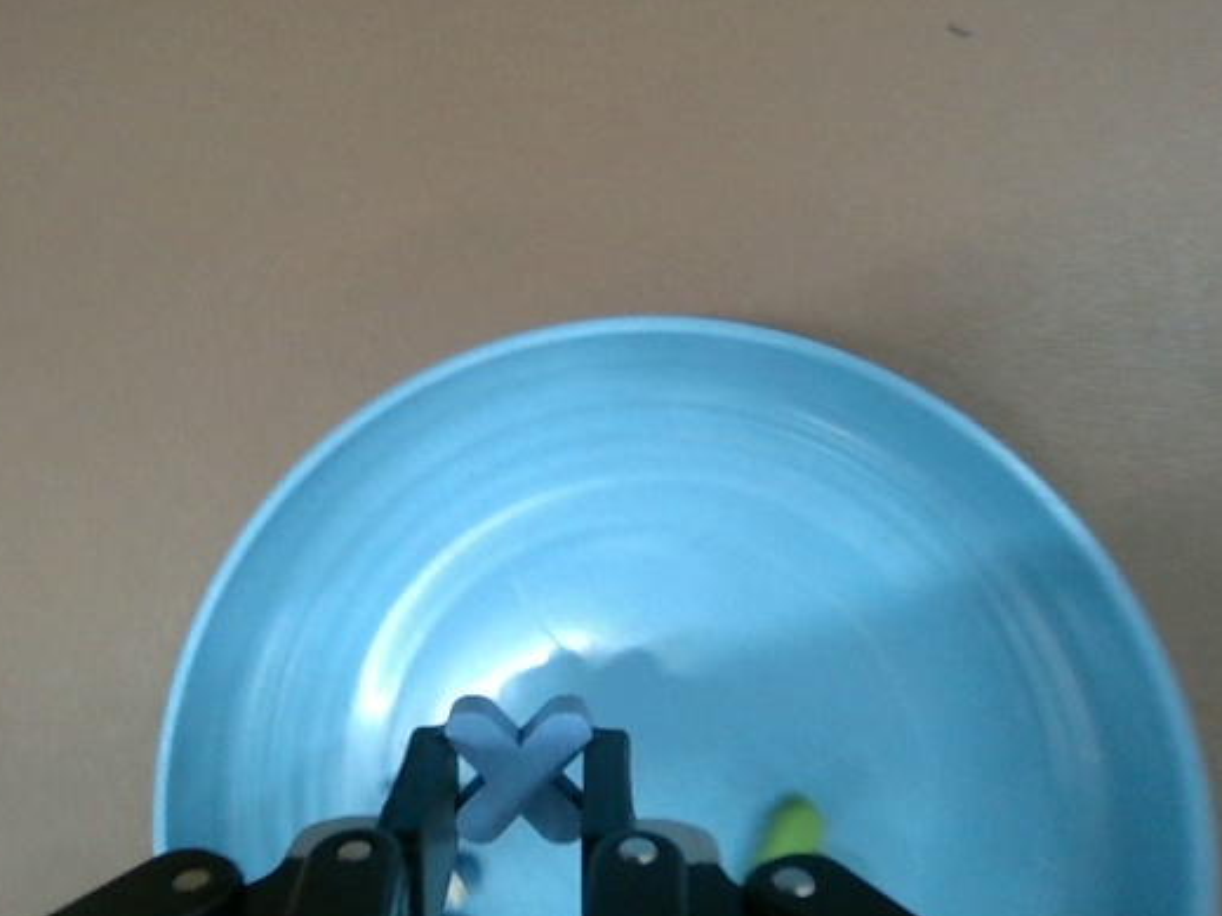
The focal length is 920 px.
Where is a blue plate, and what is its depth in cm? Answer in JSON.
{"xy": [716, 530], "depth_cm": 19.5}
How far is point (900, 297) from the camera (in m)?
0.199
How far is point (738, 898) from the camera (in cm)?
11.5
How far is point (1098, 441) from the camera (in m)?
0.191
